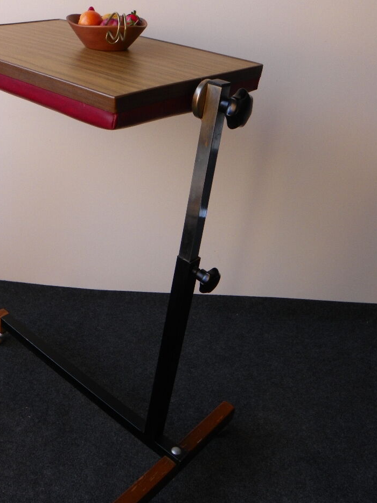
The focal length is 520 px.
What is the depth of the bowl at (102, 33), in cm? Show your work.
Endpoints: (68, 23), (146, 23)
Physical span ≈ 14.5 cm
Span in the image = 146 - 68 = 78 px
Depth = focal length · physical span / span in the image = 520 · 14.5 / 78 = 96.7 cm
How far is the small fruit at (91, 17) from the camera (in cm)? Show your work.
Endpoints: (78, 19), (102, 19)
Physical span ≈ 4.4 cm
Span in the image = 102 - 78 = 24 px
Depth = focal length · physical span / span in the image = 520 · 4.4 / 24 = 95.3 cm
